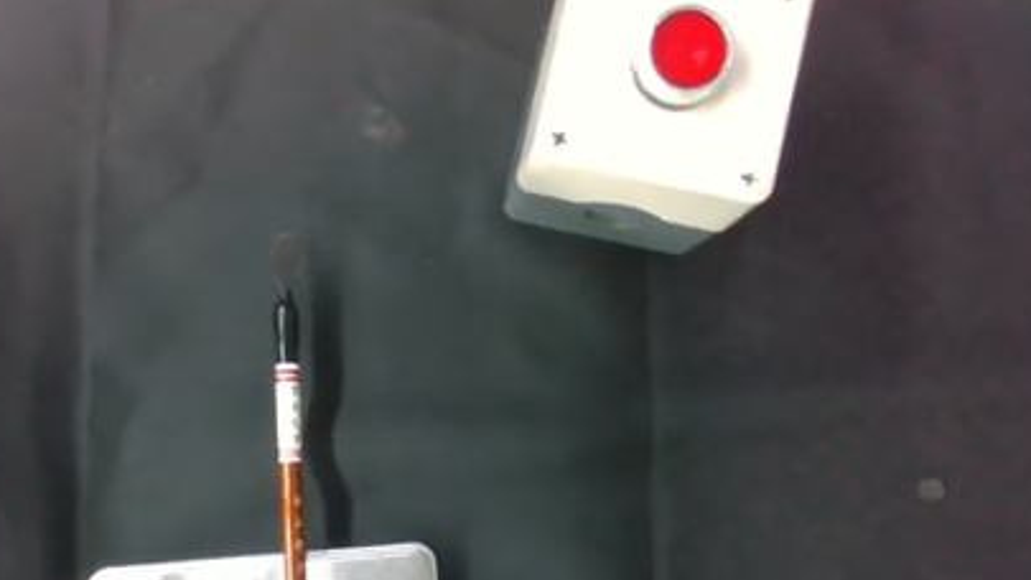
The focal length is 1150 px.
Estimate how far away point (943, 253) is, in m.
0.442
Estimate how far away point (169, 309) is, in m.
0.433
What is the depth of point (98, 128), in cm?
43.6
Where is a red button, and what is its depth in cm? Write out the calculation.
Position in the image: (691, 41)
Endpoints: (652, 49), (726, 49)
Apparent span = 726 − 652 = 74 px
True span ≈ 2.2 cm
Distance from the camera = focal length × true span / apparent span = 1150 × 2.2 / 74 = 34.2 cm
